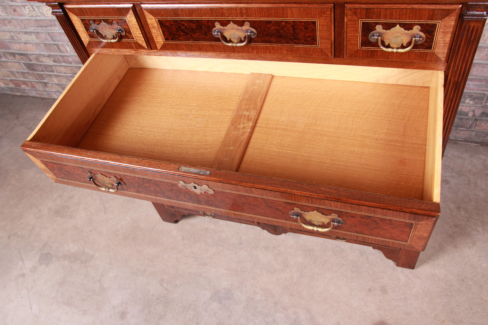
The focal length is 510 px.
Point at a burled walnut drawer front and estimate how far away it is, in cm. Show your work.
Position in the image: (247, 203)
Edge pixels: (31, 153), (426, 238)
Size in the image = sqrt((426 - 31)^2 + (238 - 153)^2) = 404 px
Physical size ≈ 87.9 cm
Distance from the camera = focal length * physical size / size in the image = 510 * 87.9 / 404 = 111.0 cm
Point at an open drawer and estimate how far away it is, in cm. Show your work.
Position in the image: (256, 141)
Edge pixels: (43, 121), (438, 161)
Size in the image = sqrt((438 - 43)^2 + (161 - 121)^2) = 397 px
Physical size ≈ 97.2 cm
Distance from the camera = focal length * physical size / size in the image = 510 * 97.2 / 397 = 124.9 cm
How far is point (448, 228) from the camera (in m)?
1.461
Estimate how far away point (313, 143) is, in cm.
122.2
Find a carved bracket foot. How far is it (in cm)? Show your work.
Position in the image: (400, 256)
Edge pixels: (371, 246), (416, 261)
Size in the image = sqrt((416 - 371)^2 + (261 - 246)^2) = 47 px
Physical size ≈ 12.7 cm
Distance from the camera = focal length * physical size / size in the image = 510 * 12.7 / 47 = 137.8 cm
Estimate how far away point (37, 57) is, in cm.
190.5
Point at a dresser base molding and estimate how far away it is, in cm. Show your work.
Position in the image: (273, 229)
Edge pixels: (154, 206), (418, 258)
Size in the image = sqrt((418 - 154)^2 + (258 - 206)^2) = 269 px
Physical size ≈ 76.8 cm
Distance from the camera = focal length * physical size / size in the image = 510 * 76.8 / 269 = 145.6 cm
